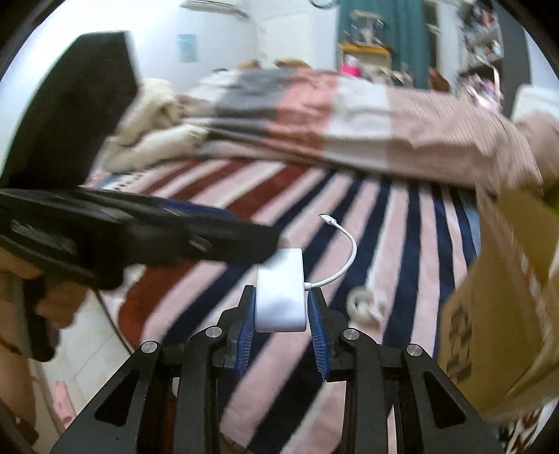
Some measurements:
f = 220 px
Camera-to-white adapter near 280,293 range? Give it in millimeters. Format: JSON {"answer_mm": 112}
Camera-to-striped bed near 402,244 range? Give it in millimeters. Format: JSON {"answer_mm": 302}
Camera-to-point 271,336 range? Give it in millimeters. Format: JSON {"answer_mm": 206}
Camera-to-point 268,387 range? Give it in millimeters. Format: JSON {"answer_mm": 165}
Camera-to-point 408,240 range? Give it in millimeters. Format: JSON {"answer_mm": 308}
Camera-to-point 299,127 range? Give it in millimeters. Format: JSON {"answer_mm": 501}
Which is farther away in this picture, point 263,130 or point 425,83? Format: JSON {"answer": "point 425,83"}
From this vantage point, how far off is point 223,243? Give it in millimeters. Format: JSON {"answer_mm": 74}
